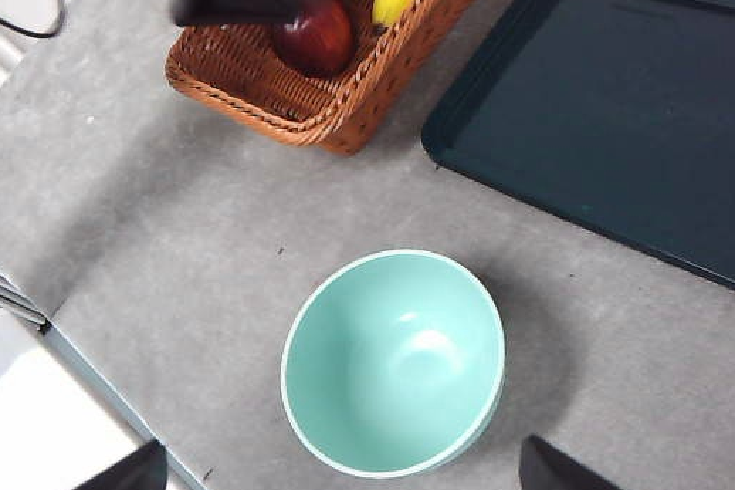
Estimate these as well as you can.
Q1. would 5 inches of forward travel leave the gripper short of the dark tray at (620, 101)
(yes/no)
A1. Yes.

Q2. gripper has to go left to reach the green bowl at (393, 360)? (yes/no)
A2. No.

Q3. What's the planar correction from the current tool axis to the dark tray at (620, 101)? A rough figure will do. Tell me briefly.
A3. Move the gripper 6 inches right and 2 inches up.

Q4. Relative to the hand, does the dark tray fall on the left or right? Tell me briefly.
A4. Right, no doubt.

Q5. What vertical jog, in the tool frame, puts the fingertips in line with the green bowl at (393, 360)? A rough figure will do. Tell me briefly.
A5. Move the gripper 4 inches down.

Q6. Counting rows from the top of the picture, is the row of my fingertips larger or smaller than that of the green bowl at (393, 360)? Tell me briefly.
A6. The row number is larger for the fingertips.

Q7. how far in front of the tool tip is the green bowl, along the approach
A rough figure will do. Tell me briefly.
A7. 9 inches ahead.

